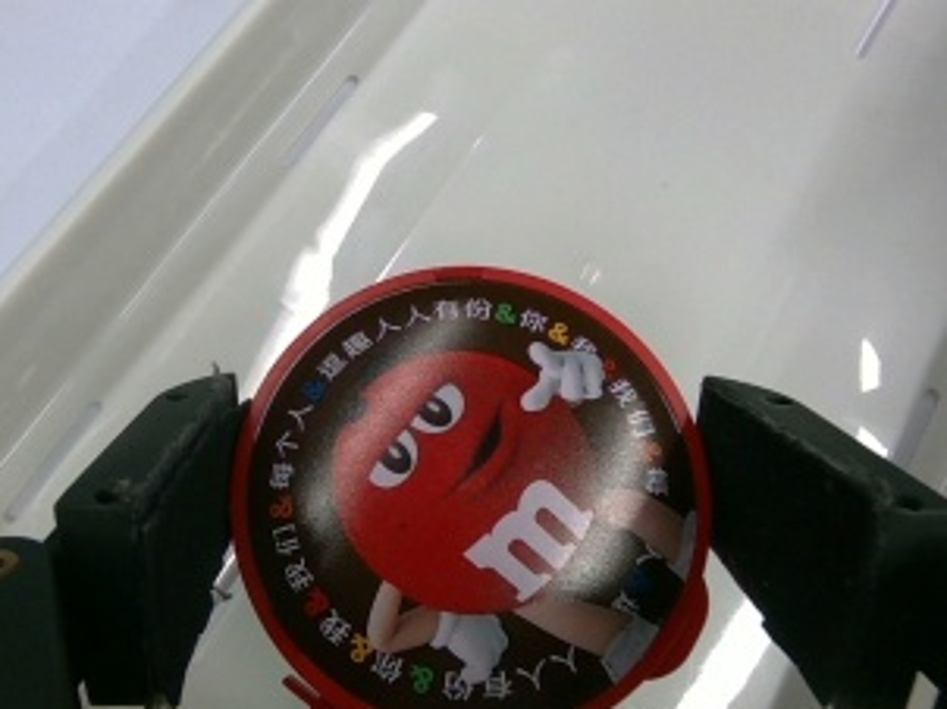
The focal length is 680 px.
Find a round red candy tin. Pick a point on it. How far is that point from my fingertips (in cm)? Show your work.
Where the fingertips would meet: pixel (469, 415), depth ≈ 11.2 cm
Round red candy tin: pixel (468, 475), depth ≈ 7.6 cm
Forward = object depth − fingertip depth = 7.6 − 11.2 = -3.6 cm
Right of the fingertips ≈ -0.4 cm
Down from the fingertips ≈ 0.4 cm
Distance = √(forward² + right² + down²) = √((-3.6)² + (-0.4)² + 0.4²) = 3.6 cm
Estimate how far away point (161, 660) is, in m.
0.069
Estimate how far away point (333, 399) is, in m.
0.079
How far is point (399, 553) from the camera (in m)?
0.079
